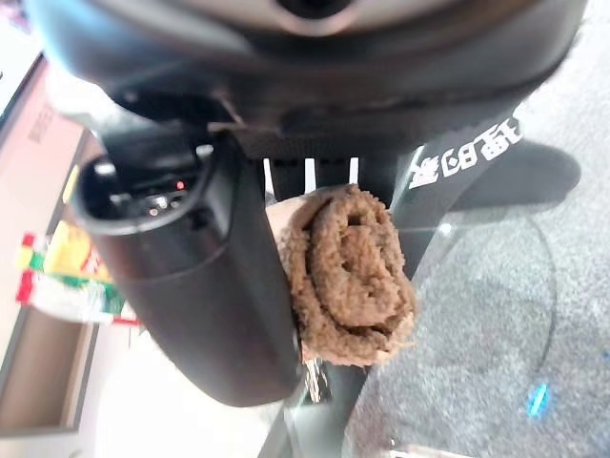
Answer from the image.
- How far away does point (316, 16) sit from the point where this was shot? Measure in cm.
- Maybe 4.0 cm.
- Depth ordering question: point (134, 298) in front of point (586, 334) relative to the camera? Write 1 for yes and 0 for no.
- 1
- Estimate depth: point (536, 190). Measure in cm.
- Close to 48.7 cm.
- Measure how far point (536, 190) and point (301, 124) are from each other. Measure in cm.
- It's about 58.5 cm.
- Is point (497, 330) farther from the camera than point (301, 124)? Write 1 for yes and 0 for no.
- 1
